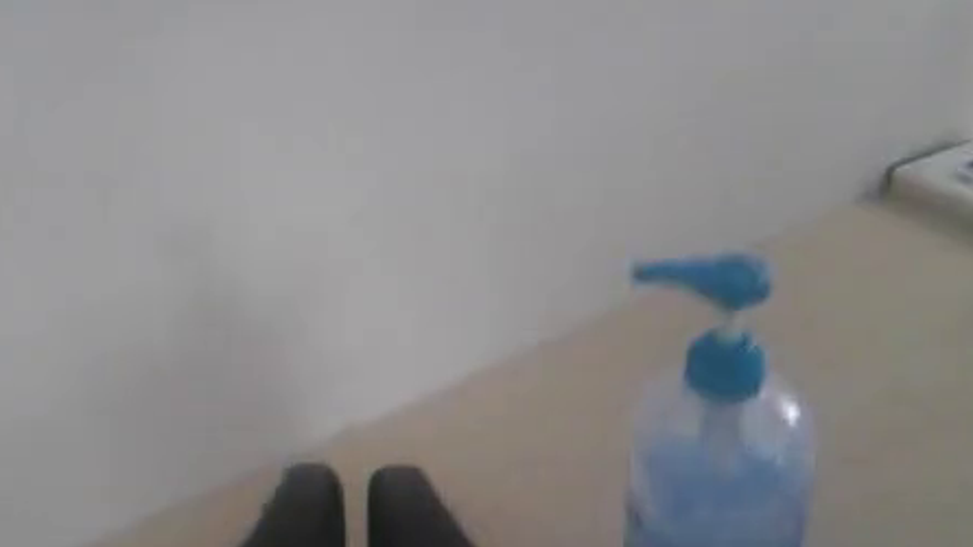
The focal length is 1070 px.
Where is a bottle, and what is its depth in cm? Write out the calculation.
Location: (724, 438)
Edge pixels: (630, 477), (812, 483)
Span in pixels = √((812 - 630)² + (483 - 477)²) = 182 px
Physical span ≈ 8.0 cm
Distance from the camera = focal length · physical span / span in pixels = 1070 · 8.0 / 182 = 47.0 cm
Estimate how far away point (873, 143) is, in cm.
104.0
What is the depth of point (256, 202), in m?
0.69
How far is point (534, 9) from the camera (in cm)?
74.8
